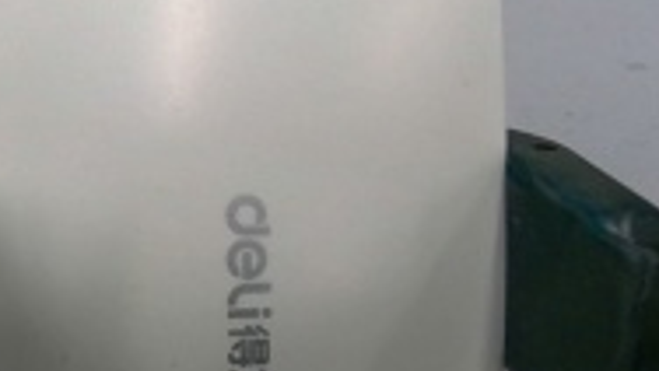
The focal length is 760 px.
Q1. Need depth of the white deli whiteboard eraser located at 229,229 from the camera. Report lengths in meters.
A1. 0.085m

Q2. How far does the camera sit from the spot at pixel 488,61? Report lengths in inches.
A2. 3.7in

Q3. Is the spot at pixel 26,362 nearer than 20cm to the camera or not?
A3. Yes

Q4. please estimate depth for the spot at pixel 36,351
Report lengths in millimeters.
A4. 81mm

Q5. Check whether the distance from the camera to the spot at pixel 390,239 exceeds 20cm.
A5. No

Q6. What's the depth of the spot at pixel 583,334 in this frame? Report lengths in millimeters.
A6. 80mm

